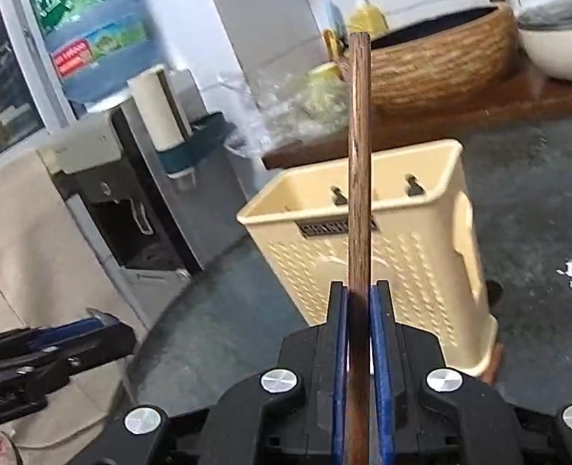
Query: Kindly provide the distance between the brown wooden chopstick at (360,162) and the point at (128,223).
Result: About 1.048 meters.
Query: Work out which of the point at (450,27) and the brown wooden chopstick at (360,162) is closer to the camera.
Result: Pretty sure it's the brown wooden chopstick at (360,162).
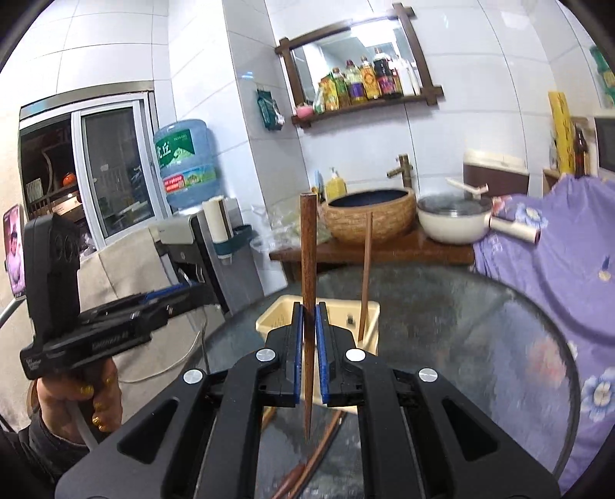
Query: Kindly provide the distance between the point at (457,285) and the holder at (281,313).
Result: About 0.437 meters.
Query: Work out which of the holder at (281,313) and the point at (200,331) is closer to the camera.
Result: Pretty sure it's the holder at (281,313).
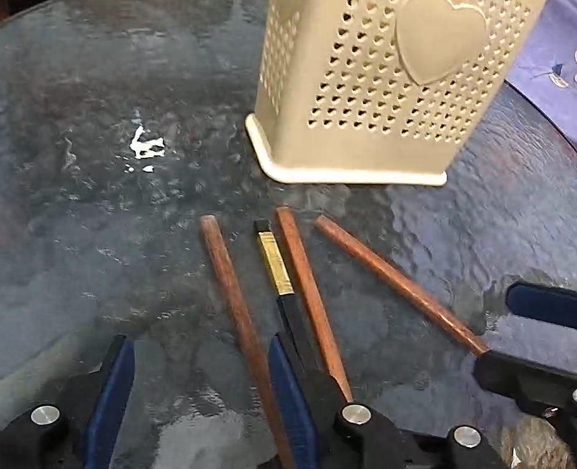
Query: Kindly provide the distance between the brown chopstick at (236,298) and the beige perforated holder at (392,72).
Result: About 0.125 meters.
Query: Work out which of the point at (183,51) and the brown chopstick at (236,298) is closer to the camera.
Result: Pretty sure it's the brown chopstick at (236,298).
